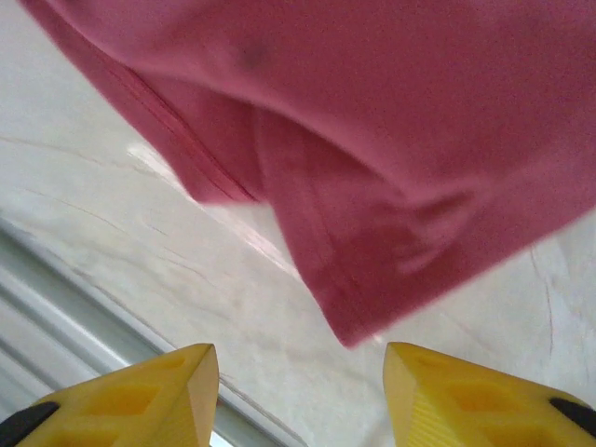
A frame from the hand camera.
By how much should the gripper move forward to bring its tips level with the red cloth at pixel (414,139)? Tell me briefly.
Something like 6.0 centimeters.
My fingers vs the red cloth: how far apart, left to right? Tell me briefly.
Looks like 4.1 centimeters right.
In the wrist camera's image, what's the vertical gap between the red cloth and the gripper's pointing direction? Tell me briefly.
4.3 centimeters up in the tool frame.
